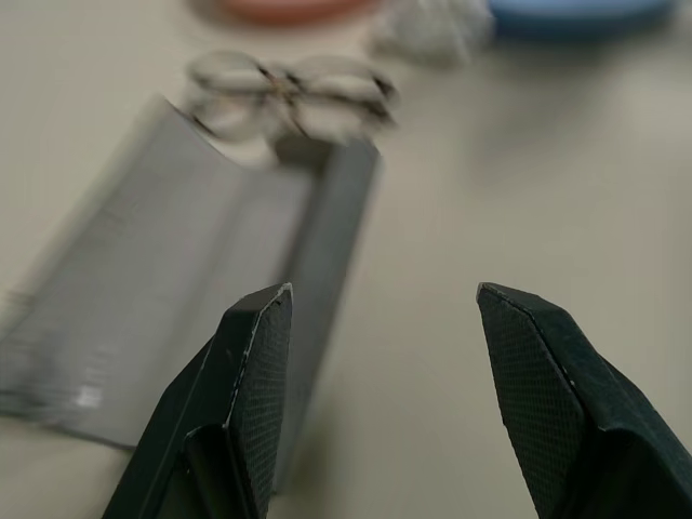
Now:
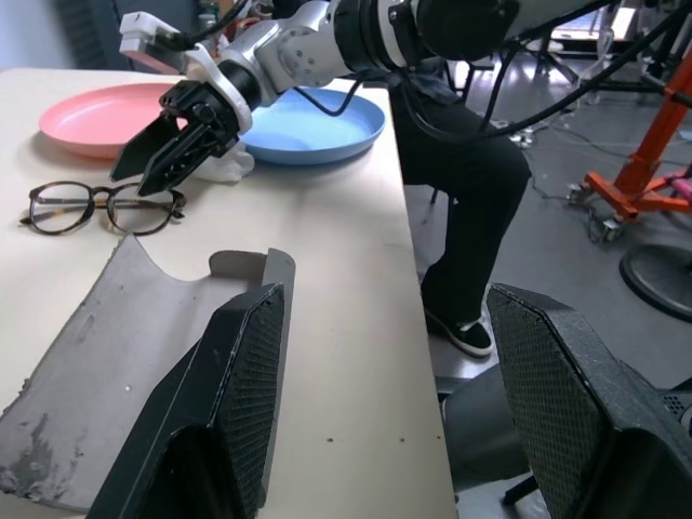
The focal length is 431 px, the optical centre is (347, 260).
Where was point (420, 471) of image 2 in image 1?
out of view
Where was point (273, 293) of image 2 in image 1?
on the gripper
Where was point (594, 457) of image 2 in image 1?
on the gripper
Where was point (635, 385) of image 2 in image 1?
on the gripper
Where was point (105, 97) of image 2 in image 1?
out of view
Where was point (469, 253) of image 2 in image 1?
out of view
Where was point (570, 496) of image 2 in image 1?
on the gripper
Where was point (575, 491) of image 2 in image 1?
on the gripper
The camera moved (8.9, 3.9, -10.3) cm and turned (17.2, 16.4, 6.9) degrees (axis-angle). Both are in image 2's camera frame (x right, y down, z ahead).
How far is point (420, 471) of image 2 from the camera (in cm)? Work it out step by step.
Match in image 1: out of view, so can't triangulate
Estimated depth: about 20.7 cm
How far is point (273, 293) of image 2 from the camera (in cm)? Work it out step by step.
Match in image 1: it moves with the camera, so can't triangulate
Estimated depth: about 9.4 cm
